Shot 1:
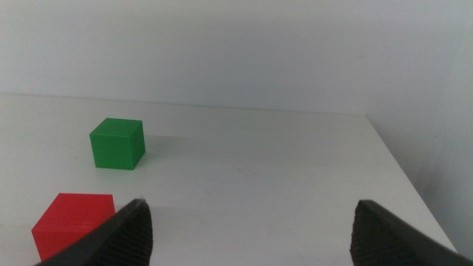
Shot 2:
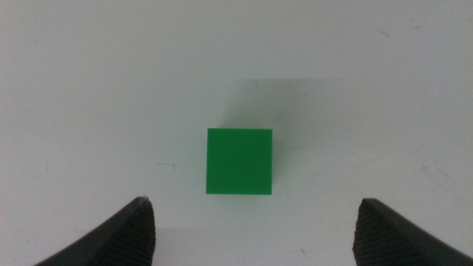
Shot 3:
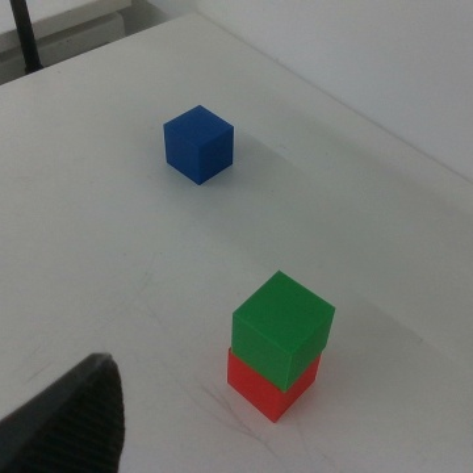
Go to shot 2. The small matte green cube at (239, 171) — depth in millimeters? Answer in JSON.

{"estimate_mm": 247}

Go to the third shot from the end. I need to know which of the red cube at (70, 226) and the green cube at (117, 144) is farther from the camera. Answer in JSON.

{"estimate": "green cube"}

